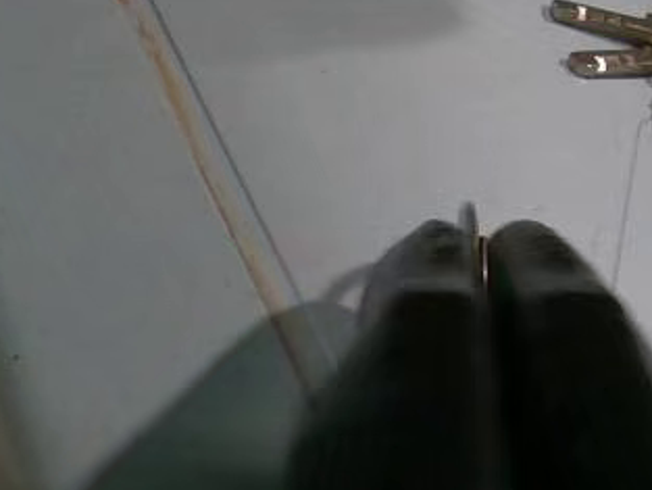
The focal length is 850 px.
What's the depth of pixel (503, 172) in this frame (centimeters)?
Roughly 15.3 centimeters
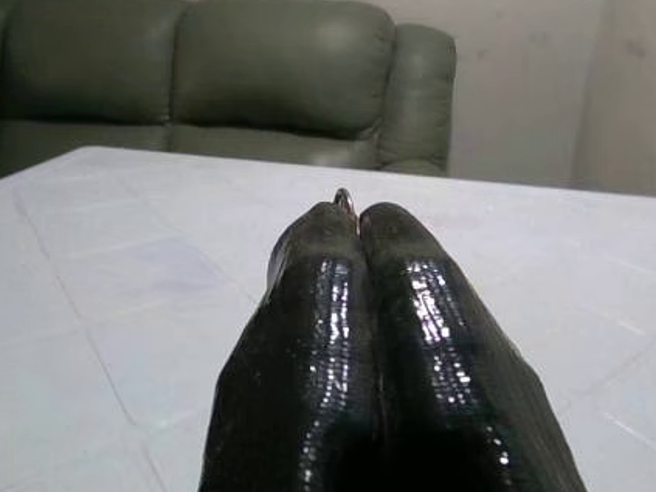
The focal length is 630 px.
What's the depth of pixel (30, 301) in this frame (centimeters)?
Roughly 38.5 centimeters
